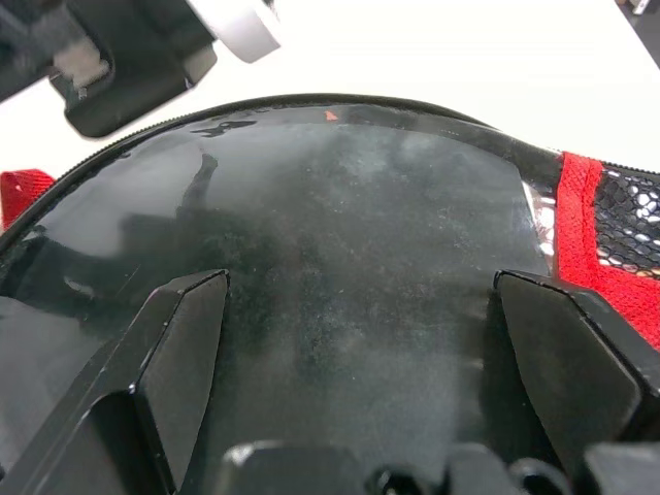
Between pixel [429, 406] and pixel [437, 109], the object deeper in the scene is pixel [437, 109].
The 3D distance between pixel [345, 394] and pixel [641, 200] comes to 10 cm.
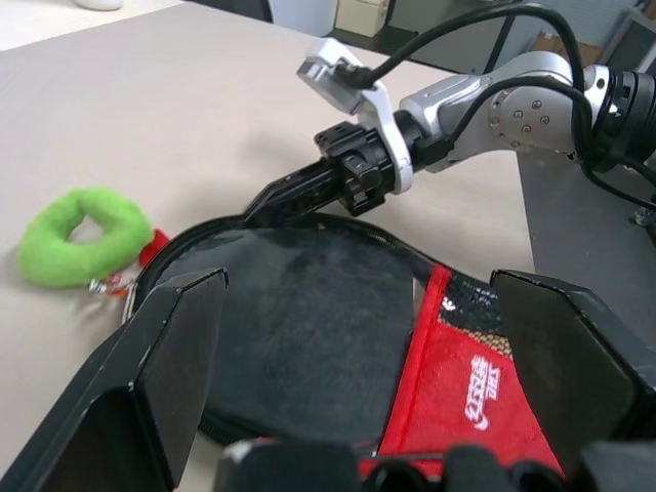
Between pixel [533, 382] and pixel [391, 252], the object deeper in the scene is pixel [391, 252].
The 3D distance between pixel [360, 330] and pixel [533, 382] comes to 16 cm.
